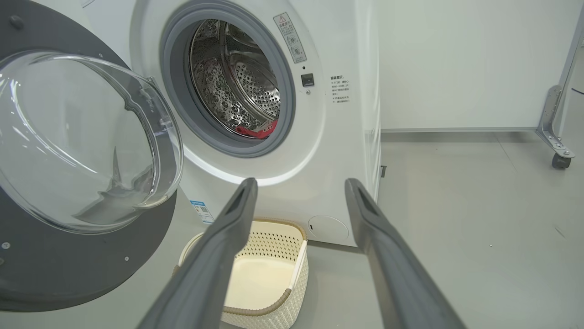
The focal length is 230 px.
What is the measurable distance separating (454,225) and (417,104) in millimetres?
495

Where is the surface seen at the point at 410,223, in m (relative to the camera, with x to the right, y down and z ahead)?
(0.352, 0.124, 0.664)

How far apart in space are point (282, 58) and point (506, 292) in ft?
2.159

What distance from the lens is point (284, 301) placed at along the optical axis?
41.3 centimetres

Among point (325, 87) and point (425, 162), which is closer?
point (325, 87)

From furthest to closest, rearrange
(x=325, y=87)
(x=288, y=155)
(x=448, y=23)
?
(x=448, y=23), (x=288, y=155), (x=325, y=87)

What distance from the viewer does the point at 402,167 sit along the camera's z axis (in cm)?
89.8

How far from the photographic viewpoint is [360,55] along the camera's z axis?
0.346 m

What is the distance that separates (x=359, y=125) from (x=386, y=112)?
628 millimetres

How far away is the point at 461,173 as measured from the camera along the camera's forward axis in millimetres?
796

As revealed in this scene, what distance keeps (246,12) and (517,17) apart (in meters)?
0.824

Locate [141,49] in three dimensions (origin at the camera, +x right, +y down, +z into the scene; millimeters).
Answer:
(-331, -291, 488)

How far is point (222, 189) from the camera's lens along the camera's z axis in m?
0.642

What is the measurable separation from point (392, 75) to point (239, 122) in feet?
1.996

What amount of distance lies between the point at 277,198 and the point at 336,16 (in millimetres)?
398

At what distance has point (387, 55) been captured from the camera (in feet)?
2.667

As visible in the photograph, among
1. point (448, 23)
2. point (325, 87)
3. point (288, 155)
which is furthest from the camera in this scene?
point (448, 23)

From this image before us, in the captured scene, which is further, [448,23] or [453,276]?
[448,23]

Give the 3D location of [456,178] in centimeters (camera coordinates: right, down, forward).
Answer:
(57.7, -0.9, 77.7)

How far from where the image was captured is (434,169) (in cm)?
84.6

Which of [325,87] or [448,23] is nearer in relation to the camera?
[325,87]

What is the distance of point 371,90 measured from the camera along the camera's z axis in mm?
458

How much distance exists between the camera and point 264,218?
0.616 meters
